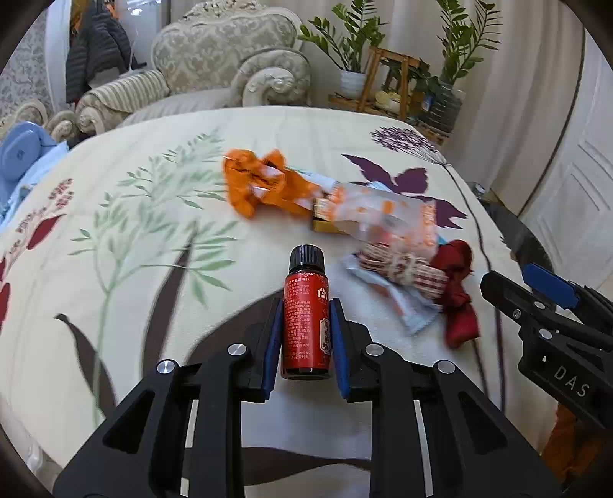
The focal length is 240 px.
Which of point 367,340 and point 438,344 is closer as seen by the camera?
point 367,340

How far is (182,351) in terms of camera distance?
109mm

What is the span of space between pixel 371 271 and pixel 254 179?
0.101 metres

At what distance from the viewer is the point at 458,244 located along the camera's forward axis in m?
0.132

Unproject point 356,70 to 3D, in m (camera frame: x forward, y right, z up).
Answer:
(0.847, 0.225, 0.814)

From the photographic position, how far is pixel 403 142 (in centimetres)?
30.2

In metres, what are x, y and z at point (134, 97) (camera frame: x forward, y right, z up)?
(0.868, -0.988, 0.861)

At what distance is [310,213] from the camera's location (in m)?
0.176

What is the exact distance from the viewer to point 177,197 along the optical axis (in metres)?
0.191

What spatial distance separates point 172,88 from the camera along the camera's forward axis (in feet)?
3.742

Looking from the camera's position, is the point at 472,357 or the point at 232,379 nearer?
the point at 232,379

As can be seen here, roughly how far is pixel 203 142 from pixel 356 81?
2.910 ft

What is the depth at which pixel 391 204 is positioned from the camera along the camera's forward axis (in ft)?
0.432

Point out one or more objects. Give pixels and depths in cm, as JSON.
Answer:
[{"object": "orange wrapper", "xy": [264, 184], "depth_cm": 15.9}, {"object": "small red bottle", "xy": [307, 326], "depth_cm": 9.9}, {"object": "bench", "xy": [161, 268], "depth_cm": 14.2}, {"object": "pale flat sachet", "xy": [399, 303], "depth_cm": 12.7}]

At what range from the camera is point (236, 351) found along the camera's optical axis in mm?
73

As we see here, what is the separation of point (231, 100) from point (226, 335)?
0.973 meters

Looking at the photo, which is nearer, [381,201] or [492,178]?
[381,201]

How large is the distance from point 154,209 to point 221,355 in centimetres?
16.8
